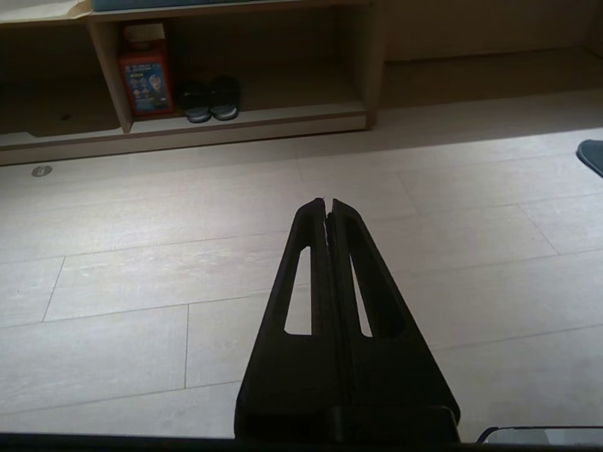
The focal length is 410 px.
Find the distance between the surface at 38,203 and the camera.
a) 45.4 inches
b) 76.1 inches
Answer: a
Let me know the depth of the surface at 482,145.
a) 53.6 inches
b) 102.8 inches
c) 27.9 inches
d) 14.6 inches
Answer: a
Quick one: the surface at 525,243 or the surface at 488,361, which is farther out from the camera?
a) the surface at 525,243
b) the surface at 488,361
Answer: a
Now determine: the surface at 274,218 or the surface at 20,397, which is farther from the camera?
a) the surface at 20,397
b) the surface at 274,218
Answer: b
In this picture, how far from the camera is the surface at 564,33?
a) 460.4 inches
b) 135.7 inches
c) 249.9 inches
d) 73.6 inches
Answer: d
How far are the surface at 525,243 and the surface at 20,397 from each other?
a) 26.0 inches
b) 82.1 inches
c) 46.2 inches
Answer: c
